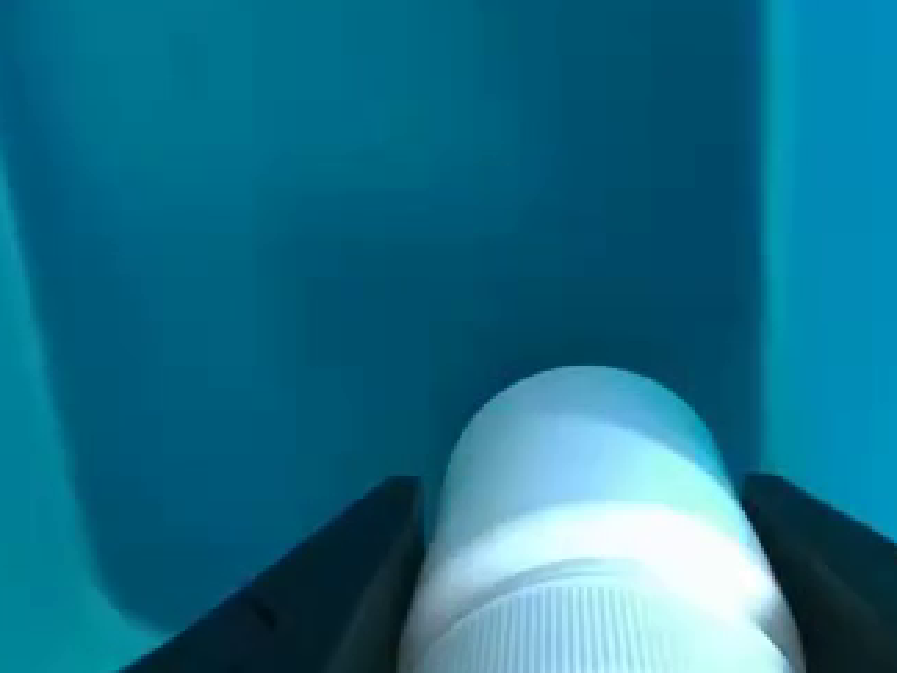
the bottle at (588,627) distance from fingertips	43 mm
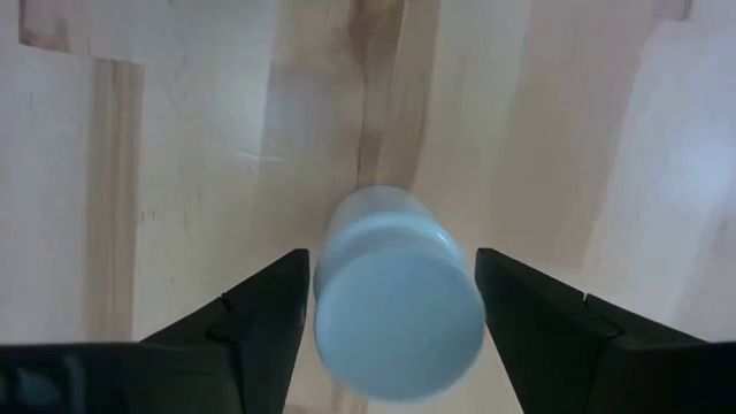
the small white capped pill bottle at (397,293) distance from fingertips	33 mm
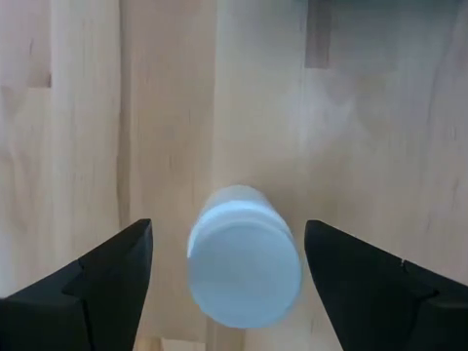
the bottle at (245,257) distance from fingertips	14 mm
